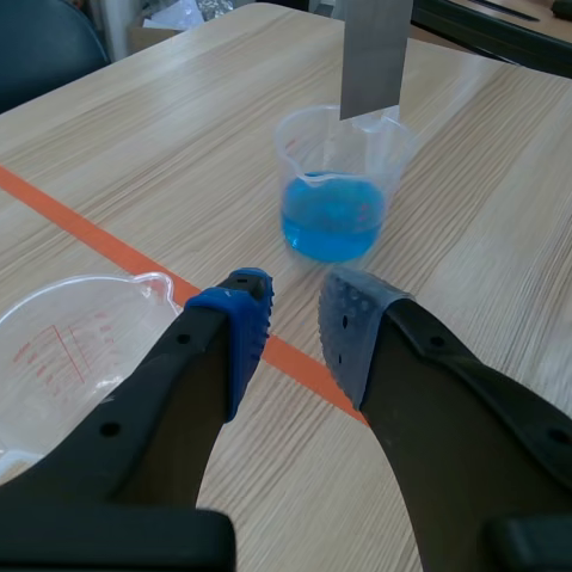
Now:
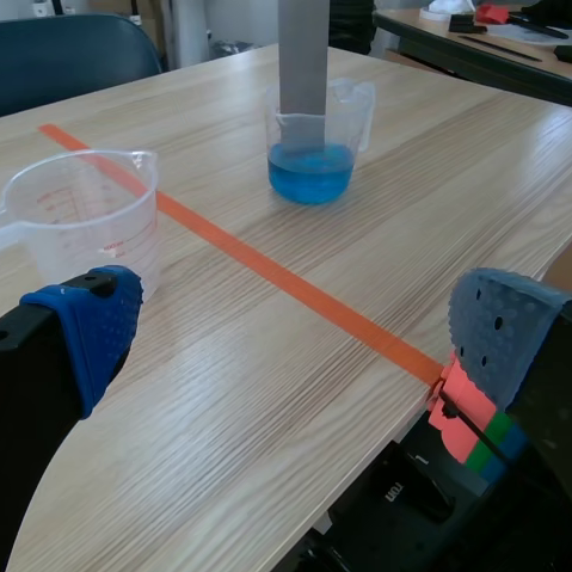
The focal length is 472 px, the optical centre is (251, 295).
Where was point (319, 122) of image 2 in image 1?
[356, 182]
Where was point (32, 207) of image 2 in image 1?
[10, 377]
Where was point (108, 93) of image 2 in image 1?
[49, 100]
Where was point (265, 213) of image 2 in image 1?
[287, 281]
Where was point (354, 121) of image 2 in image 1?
[395, 169]
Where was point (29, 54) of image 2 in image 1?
out of view
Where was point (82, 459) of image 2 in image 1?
out of view
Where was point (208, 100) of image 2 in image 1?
[176, 102]
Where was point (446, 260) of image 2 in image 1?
[512, 333]
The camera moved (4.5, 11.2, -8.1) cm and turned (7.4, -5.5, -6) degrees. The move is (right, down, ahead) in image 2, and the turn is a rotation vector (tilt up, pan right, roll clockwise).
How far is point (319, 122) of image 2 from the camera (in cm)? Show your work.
Same point in image 1: (356, 182)
Lens distortion: small
Corrected for the turn = (356, 182) rotated by (-7.4, 5.5, 6) degrees = (410, 257)
Parallax in y = 257 − 122 = 135 px
Pixels from centre = 257 − 295 = -38 px
Depth = (focal length × move down − pixels from centre × move ahead) / parallax = (472 × 11.2 − (-38) × (-8.1)) / 135 = (5286.4 − 307.8) / 135 = 4978.6 / 135 = 36.9 cm
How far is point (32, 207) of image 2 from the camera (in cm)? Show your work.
Same point in image 1: (10, 377)
Lens distortion: small
Corrected for the turn = (10, 377) rotated by (-7.4, 5.5, 6) degrees = (49, 413)
Parallax in y = 413 − 207 = 206 px
Pixels from centre = 413 − 295 = 118 px
Depth = (focal length × move down − pixels from centre × move ahead) / parallax = (472 × 11.2 − 118 × (-8.1)) / 206 = (5286.4 − (-955.8)) / 206 = 6242.2 / 206 = 30.3 cm
